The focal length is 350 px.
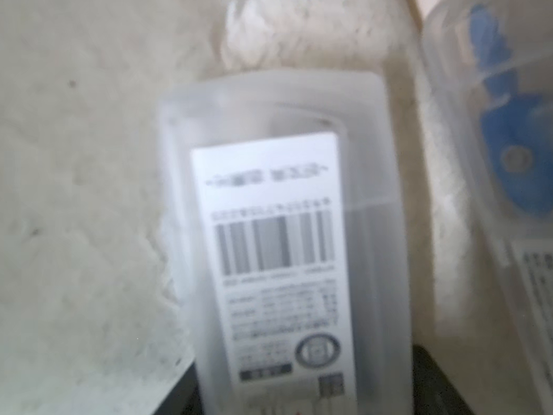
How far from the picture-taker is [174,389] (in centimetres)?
8.4

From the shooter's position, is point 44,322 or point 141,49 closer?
point 141,49

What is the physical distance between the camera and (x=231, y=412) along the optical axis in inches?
3.21

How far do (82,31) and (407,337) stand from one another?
0.099 meters

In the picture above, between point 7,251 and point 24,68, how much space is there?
1.61 inches

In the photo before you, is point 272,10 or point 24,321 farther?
point 24,321

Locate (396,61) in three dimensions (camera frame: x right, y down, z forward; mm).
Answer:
(29, -33, 80)

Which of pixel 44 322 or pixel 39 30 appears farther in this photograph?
pixel 44 322

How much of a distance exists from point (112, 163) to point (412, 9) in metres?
0.079

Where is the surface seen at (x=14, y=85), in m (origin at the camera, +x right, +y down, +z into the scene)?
(-0.057, -0.025, 0.082)

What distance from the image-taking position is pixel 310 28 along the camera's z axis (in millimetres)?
76

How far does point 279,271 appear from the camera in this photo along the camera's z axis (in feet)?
0.247

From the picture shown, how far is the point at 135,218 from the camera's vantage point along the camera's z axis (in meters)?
0.091

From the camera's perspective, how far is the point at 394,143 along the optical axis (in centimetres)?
8.5

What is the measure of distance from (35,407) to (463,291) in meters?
0.118

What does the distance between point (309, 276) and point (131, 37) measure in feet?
0.204

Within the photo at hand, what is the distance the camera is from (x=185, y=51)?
0.079m

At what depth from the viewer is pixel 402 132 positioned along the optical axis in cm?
8.5

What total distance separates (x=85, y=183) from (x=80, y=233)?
0.040ft

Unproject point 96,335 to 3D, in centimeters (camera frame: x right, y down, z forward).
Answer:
(-4.6, 3.0, 10.1)

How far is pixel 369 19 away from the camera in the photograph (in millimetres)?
77
